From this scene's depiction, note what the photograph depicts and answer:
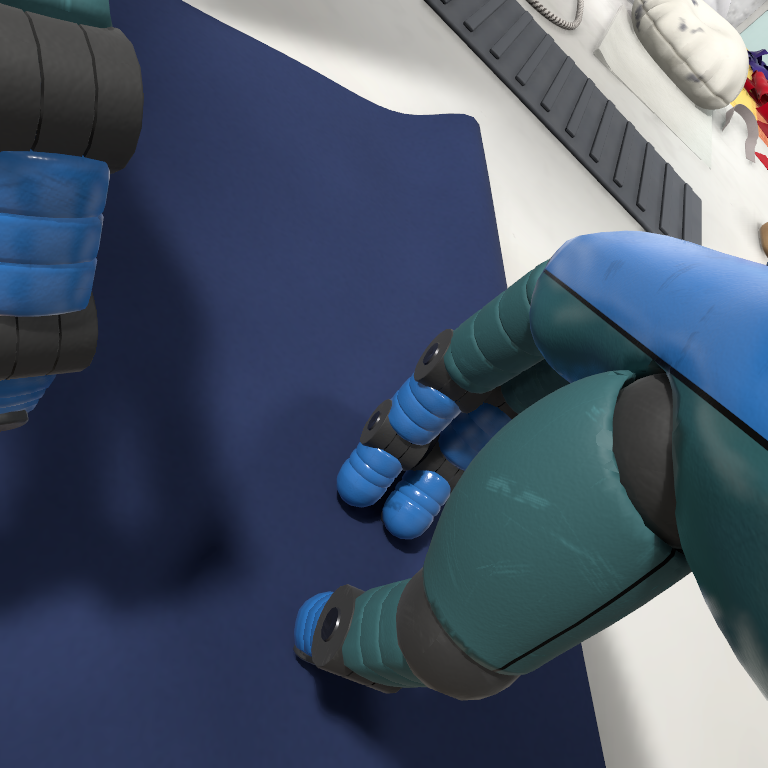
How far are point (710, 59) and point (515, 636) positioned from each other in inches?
30.77

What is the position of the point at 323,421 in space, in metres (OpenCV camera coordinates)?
(-0.018, 0.011, 0.201)

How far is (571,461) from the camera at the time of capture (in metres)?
0.084

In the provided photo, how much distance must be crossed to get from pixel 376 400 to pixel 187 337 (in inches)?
2.46

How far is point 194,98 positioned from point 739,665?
0.298m

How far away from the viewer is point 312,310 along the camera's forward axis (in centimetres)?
22.1

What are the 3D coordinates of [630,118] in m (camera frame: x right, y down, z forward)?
(0.205, -0.220, 0.567)

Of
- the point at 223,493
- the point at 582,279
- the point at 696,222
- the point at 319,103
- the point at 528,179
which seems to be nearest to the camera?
the point at 582,279

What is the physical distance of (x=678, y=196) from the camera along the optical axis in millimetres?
526

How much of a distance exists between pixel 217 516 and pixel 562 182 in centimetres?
32.2

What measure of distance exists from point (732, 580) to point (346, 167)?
0.780ft

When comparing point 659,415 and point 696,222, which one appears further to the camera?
point 696,222

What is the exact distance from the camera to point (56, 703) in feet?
0.413

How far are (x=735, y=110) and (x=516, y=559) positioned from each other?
3.083 feet

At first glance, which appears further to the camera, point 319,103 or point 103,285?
point 319,103

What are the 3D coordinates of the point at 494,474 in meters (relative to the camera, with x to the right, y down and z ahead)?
(0.015, 0.012, 0.092)

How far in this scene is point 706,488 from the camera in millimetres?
69

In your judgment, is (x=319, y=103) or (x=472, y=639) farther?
(x=319, y=103)

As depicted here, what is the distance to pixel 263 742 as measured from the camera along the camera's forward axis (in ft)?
0.477

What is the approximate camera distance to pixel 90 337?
0.289 feet

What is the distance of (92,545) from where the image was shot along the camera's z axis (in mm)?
140

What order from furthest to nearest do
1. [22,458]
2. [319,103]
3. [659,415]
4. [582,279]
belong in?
[319,103] → [22,458] → [582,279] → [659,415]

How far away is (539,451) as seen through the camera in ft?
0.287
